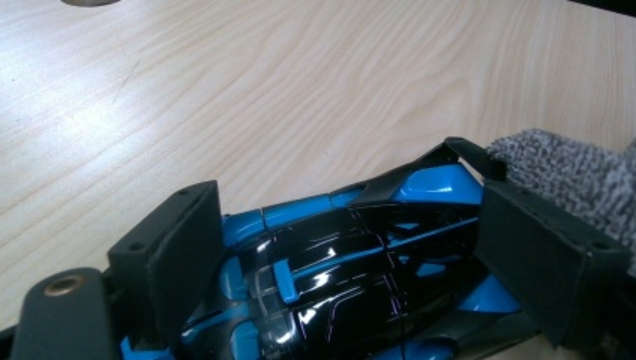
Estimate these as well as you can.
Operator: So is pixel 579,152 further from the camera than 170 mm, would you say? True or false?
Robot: false
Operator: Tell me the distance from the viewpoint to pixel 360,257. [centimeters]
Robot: approx. 8.4 cm
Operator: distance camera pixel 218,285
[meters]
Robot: approx. 0.085 m
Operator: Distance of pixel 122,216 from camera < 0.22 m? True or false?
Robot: true
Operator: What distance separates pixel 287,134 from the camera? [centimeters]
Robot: approx. 16.7 cm
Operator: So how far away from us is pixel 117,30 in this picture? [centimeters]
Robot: approx. 22.0 cm
